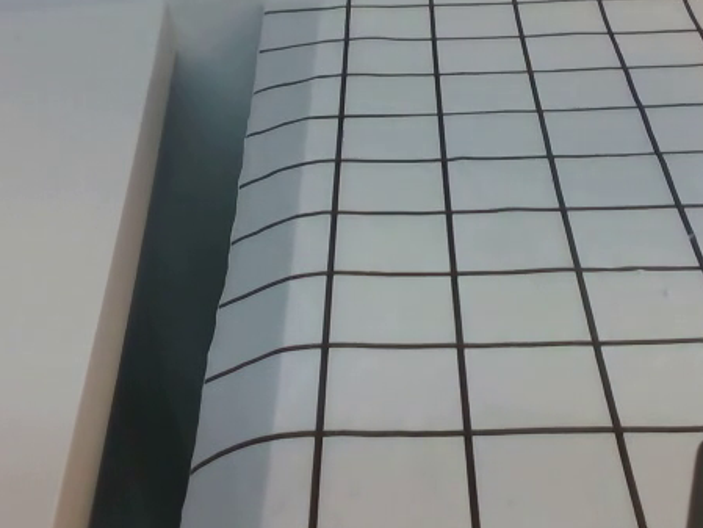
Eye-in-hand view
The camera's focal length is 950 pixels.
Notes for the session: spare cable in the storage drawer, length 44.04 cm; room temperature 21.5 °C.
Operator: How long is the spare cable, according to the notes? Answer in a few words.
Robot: 44.04 cm long
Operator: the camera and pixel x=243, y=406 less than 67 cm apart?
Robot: Yes.
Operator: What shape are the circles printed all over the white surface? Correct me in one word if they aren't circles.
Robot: Squares
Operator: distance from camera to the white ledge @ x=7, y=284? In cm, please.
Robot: 40.2 cm.
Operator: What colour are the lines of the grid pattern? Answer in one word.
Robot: Black
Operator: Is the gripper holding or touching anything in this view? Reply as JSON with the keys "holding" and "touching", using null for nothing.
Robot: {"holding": null, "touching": null}
